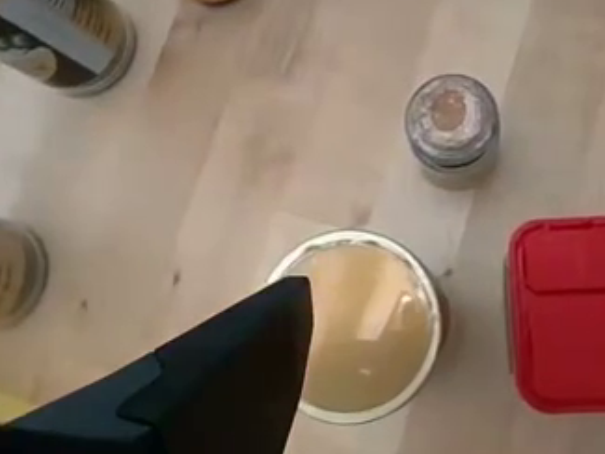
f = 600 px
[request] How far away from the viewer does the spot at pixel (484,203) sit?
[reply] Close to 28.5 cm.
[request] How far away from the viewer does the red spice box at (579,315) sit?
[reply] Close to 19.1 cm.
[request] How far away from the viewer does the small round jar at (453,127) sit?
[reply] Close to 23.8 cm.
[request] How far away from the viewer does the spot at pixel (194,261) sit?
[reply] Close to 32.6 cm.
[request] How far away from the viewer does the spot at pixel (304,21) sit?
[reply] Close to 32.9 cm.
